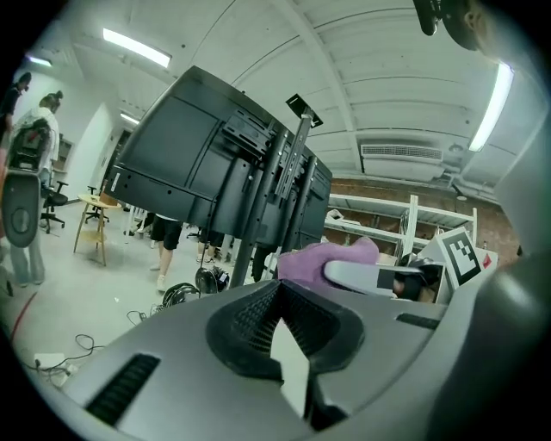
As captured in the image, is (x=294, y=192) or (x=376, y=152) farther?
(x=376, y=152)

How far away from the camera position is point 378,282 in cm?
10.0

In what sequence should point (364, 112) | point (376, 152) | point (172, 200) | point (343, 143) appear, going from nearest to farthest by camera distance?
1. point (172, 200)
2. point (364, 112)
3. point (376, 152)
4. point (343, 143)

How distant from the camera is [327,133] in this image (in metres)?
1.932

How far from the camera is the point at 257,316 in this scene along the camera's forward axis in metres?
0.075

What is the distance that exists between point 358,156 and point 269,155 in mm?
2234

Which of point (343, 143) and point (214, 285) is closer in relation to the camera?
point (214, 285)

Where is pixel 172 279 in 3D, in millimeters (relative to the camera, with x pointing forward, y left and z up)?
(1434, 1444, -860)

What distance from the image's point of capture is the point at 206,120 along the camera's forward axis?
420 millimetres

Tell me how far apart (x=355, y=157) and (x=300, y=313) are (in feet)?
8.718

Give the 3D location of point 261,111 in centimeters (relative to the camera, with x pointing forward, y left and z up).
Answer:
(58.6, 8.1, 57.5)

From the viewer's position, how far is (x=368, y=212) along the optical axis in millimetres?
2101

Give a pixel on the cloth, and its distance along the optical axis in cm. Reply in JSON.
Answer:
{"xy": [323, 257], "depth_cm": 15.0}

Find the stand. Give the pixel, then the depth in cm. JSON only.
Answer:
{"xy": [259, 200], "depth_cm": 46.4}

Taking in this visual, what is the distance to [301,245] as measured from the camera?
75.2cm

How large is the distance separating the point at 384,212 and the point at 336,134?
1.534 m

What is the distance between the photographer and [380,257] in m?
1.491

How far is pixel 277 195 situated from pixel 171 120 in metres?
0.530

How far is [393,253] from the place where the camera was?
5.335 ft
